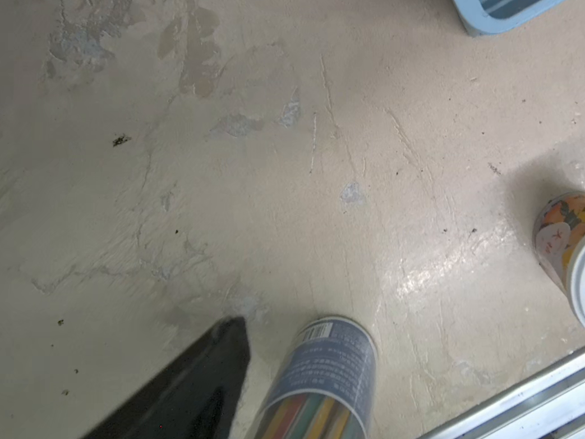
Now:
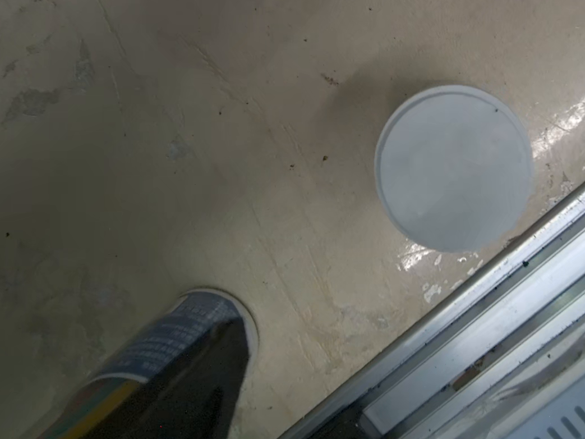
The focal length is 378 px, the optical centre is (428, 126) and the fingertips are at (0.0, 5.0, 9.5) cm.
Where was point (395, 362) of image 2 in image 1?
[487, 416]
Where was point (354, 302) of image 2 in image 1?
[466, 357]
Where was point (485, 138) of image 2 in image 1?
out of view
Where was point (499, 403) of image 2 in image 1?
out of view
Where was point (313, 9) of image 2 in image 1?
[495, 111]
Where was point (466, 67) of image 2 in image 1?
out of view
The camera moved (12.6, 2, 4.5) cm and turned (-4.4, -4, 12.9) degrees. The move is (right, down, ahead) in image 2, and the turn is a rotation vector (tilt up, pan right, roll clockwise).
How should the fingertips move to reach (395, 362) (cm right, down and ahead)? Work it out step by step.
In image 1: (487, 416)
Lens distortion: small
Without the rotation = (487, 416) rotated by (4.4, 4, -12.9) degrees = (569, 355)
Disparity in x = 569 - 395 = 174 px
Pixels from centre = 569 - 428 = 141 px
Depth = (focal length · move right - pixels from centre · move ahead) / disparity = (378 · 12.6 - 141 · 4.5) / 174 = (4762.8 - 634.5) / 174 = 4128.3 / 174 = 23.7 cm
Right of the camera ≈ -2.1 cm
Down from the camera ≈ 13.9 cm
Offset = (right, down, depth) - fingertips = (-2.1, 13.9, 23.7) - (0.0, 5.0, 9.5) = (-2.1, 8.9, 14.2) cm
Is that point where the fingertips would close? no
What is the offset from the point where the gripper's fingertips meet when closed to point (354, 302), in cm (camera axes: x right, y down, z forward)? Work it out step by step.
In image 1: (466, 357)
Lens distortion: small
Without the rotation = (466, 357) rotated by (4.4, 4, -12.9) degrees = (537, 305)
Disparity in x = 537 - 354 = 183 px
Pixels from centre = 537 - 428 = 109 px
Depth = (focal length · move right - pixels from centre · move ahead) / disparity = (378 · 12.6 - 109 · 4.5) / 183 = (4762.8 - 490.5) / 183 = 4272.3 / 183 = 23.3 cm
Right of the camera ≈ -4.6 cm
Down from the camera ≈ 10.2 cm
Offset = (right, down, depth) - fingertips = (-4.6, 10.2, 23.3) - (0.0, 5.0, 9.5) = (-4.6, 5.2, 13.8) cm
Is that point where the fingertips would close? no
